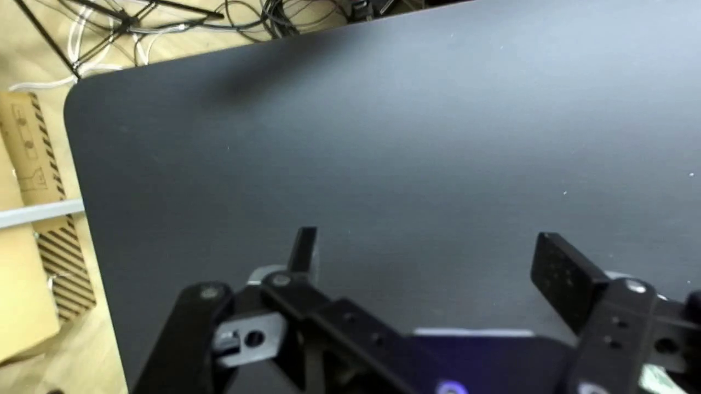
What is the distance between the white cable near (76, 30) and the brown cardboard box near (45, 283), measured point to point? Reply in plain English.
The 3D distance between the white cable near (76, 30) and the brown cardboard box near (45, 283) comes to 0.900 m.
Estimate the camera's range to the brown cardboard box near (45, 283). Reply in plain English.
In camera coordinates, the brown cardboard box near (45, 283) has a depth of 1.325 m.
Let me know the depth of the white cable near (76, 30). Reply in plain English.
From the lens, the white cable near (76, 30) is about 1.458 m away.
